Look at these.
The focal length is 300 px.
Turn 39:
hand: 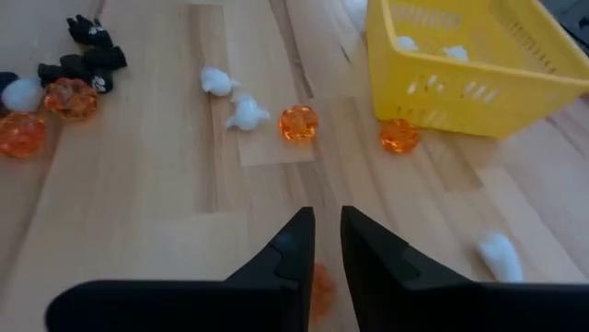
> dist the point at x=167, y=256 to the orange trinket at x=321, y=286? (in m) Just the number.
0.069
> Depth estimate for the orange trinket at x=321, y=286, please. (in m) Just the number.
0.131
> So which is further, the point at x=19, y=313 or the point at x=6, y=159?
point at x=6, y=159
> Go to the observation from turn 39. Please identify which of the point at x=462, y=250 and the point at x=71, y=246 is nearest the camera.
point at x=71, y=246
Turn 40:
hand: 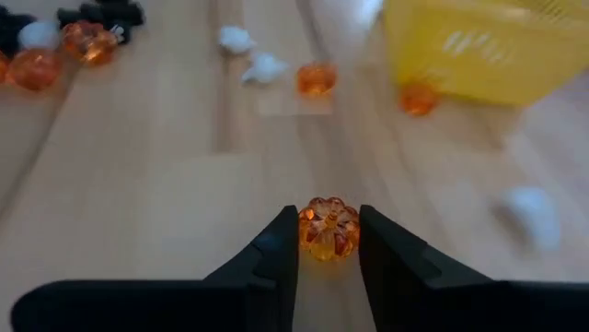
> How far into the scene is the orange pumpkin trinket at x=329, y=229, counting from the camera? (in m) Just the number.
0.103
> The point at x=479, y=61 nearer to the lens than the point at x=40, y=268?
nope
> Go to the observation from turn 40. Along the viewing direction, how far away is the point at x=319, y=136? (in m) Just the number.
0.155
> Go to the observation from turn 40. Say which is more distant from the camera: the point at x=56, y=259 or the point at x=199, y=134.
point at x=199, y=134
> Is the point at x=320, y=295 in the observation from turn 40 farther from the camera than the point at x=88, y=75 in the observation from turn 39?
nope
